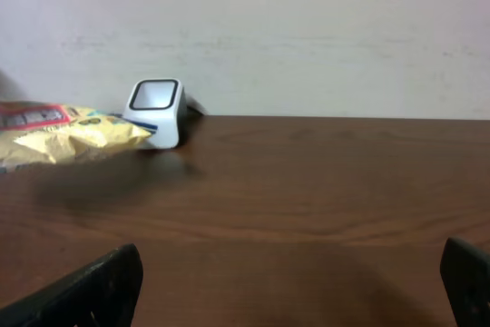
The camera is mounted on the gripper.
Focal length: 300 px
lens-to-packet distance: 28 cm
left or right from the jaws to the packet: Left
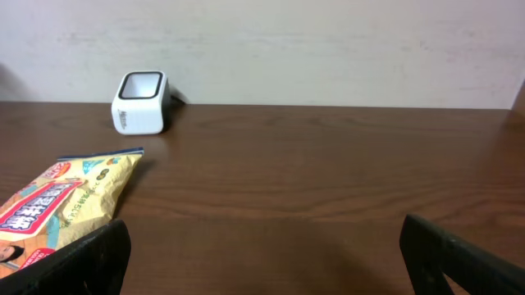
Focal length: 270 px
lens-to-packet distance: 29 cm
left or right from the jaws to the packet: Left
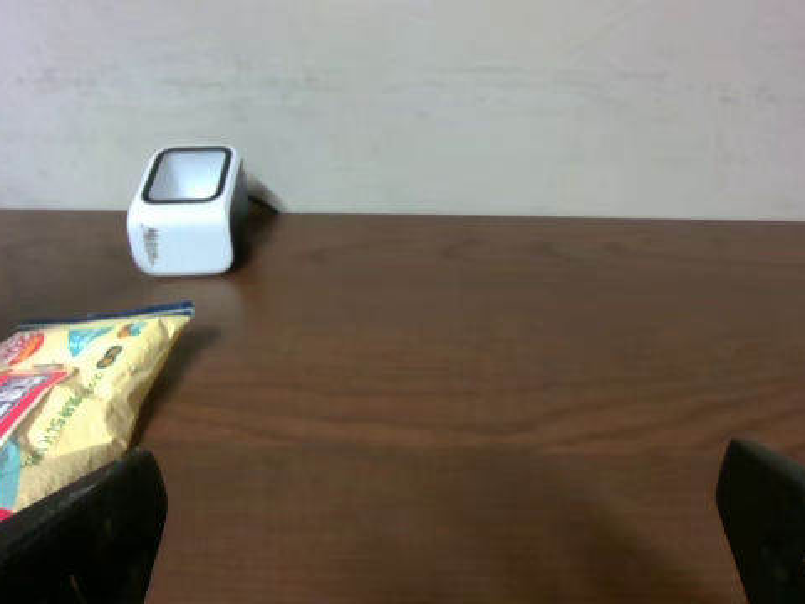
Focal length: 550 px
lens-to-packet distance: 29 cm
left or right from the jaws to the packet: Left
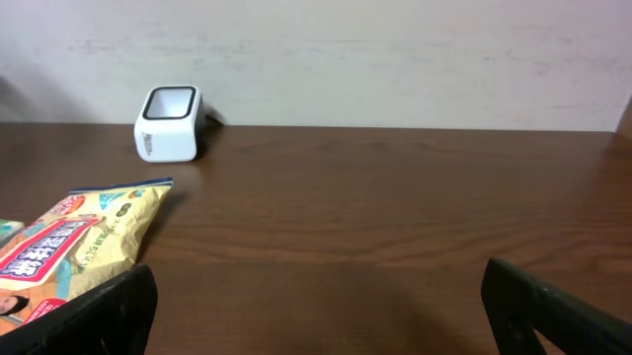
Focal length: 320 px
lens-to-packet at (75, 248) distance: 29 cm
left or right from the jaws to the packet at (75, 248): Left
